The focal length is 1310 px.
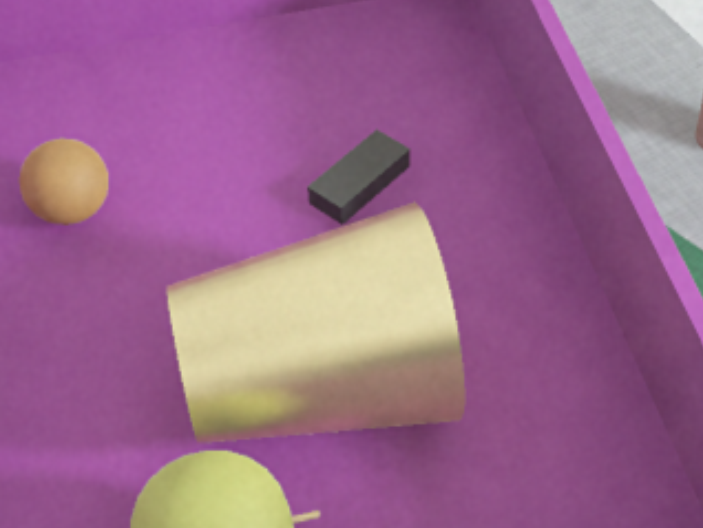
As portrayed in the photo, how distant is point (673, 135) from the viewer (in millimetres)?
646

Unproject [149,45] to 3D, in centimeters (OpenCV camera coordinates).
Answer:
(-10.7, -11.7, 69.9)

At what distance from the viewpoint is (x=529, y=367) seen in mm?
553

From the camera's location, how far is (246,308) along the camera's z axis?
482 mm

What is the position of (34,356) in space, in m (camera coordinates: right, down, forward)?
(-0.136, 0.040, 0.571)

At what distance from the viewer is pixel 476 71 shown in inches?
26.55

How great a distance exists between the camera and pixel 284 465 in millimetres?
529

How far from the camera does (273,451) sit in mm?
534

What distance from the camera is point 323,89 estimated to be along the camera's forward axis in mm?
671

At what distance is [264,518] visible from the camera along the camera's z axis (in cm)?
45.4

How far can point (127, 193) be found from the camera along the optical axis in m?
0.630

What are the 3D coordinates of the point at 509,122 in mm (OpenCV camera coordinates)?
(79, -71, 649)
